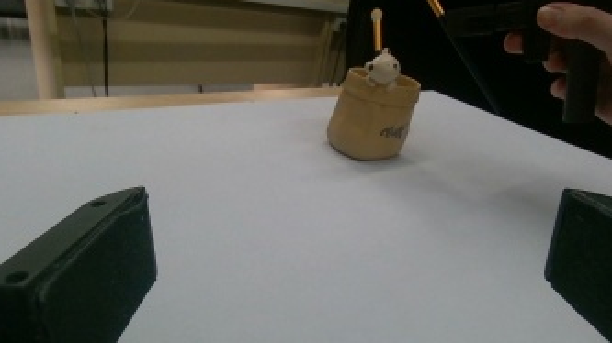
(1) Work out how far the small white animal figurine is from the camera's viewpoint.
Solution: It's roughly 352 millimeters from the lens.
